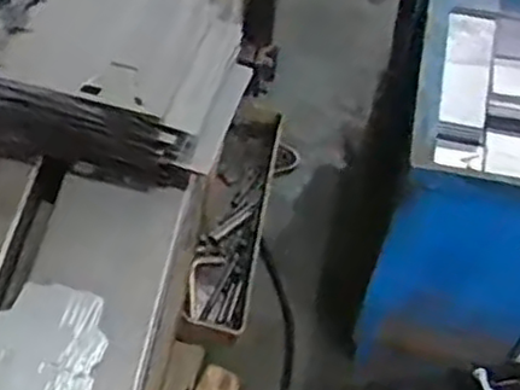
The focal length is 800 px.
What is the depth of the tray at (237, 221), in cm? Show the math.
Endpoints: (270, 110), (201, 339)
Actual size ≈ 28.4 cm
Apparent size = √((270 - 201)² + (339 - 110)²) = 239 px
Distance = focal length × actual size / apparent size = 800 × 28.4 / 239 = 95.1 cm
